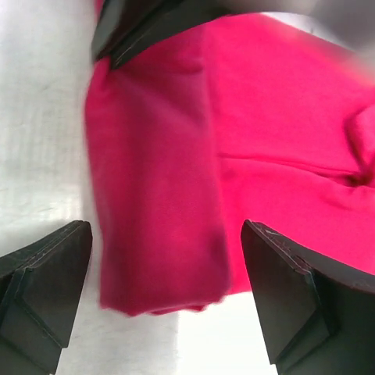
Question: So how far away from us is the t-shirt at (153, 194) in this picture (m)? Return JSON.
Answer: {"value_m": 0.155}

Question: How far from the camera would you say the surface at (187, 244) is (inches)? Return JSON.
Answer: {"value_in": 6.0}

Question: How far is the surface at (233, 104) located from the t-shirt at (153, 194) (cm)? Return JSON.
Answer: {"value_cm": 10.0}

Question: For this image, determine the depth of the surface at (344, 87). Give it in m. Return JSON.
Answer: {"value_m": 0.290}

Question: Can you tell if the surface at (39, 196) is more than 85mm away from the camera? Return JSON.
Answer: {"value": true}

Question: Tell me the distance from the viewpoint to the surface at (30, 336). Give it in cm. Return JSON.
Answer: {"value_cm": 8.6}

